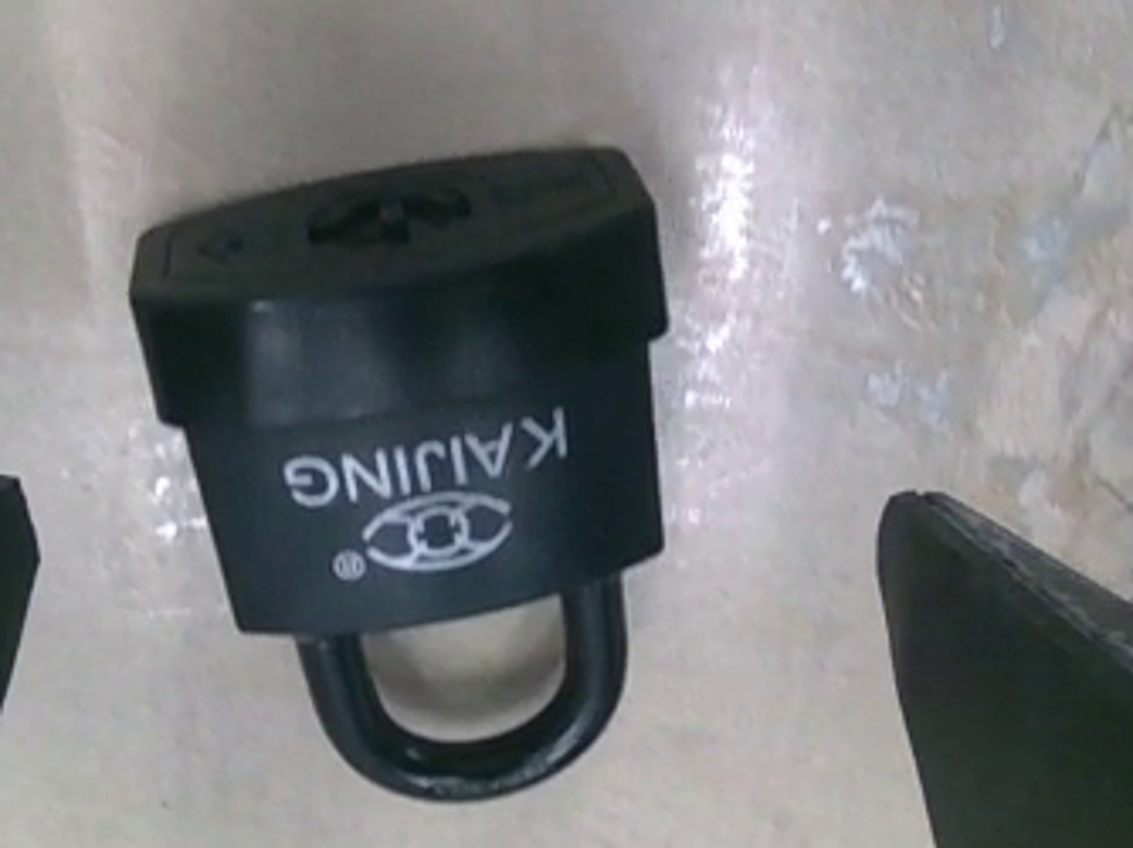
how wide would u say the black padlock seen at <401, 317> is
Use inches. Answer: Around 2.0 inches, I'd say.
